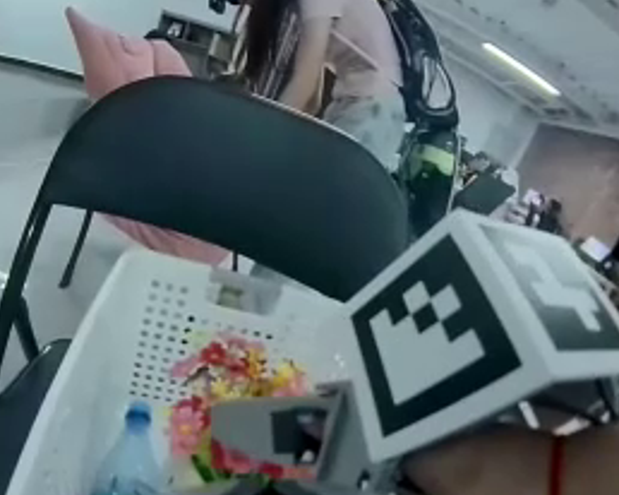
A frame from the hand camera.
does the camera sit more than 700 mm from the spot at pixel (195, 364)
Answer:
no
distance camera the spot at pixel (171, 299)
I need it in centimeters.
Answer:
around 35 cm
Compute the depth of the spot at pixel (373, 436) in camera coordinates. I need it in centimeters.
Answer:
around 11 cm
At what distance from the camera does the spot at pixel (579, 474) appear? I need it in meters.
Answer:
around 0.09 m
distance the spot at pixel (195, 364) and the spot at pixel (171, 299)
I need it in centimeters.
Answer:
around 8 cm
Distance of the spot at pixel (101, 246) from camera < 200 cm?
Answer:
yes
